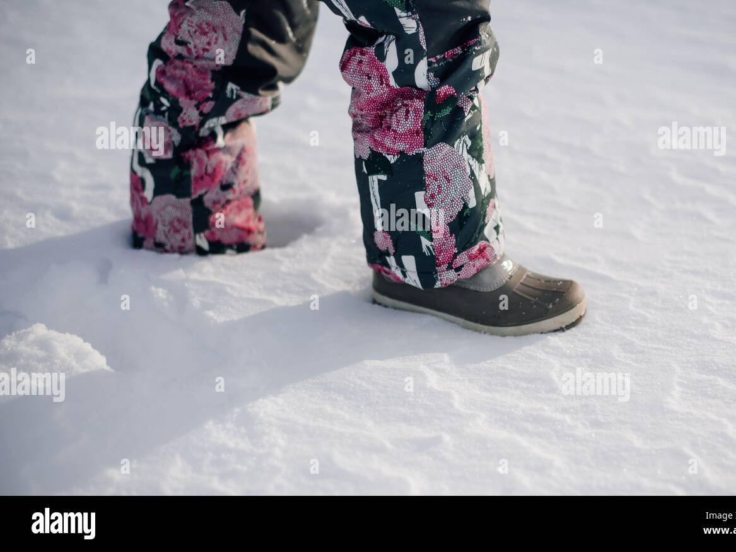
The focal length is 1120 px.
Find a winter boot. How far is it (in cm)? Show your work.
Location: (492, 301)
Edges: (373, 294), (584, 304)
Size in pixels = √((584 - 373)² + (304 - 294)²) = 211 px
Actual size ≈ 21.5 cm
Depth = focal length · actual size / size in pixels = 1120 · 21.5 / 211 = 114.1 cm
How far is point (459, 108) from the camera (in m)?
1.062
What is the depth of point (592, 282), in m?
1.227
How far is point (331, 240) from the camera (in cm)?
131.0
